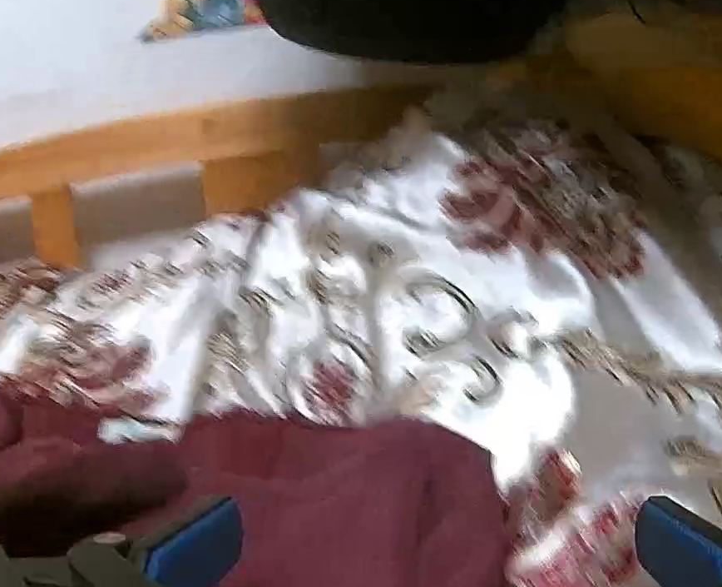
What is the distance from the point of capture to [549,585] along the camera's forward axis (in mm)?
158

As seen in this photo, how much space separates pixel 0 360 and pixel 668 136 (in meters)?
0.547

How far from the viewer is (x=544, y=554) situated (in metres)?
0.166

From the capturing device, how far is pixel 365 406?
0.319 m

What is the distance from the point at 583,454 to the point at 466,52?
0.956 ft

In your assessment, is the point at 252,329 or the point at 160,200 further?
the point at 160,200

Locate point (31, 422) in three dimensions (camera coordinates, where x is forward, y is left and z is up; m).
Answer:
(0.341, 0.209, -0.075)

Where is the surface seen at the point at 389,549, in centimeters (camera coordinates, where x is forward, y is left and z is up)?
(18.6, -0.8, -8.2)

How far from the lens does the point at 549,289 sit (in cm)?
32.9

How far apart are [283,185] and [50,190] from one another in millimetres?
250

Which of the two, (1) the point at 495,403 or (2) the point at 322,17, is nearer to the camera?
(1) the point at 495,403

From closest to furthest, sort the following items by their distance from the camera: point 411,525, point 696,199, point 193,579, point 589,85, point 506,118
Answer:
point 193,579, point 411,525, point 696,199, point 506,118, point 589,85

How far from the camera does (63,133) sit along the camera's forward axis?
0.580 m

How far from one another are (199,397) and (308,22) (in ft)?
0.825

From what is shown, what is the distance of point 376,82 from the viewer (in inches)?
25.39

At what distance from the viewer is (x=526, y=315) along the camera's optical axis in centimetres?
32.6

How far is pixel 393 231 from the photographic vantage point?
1.361ft
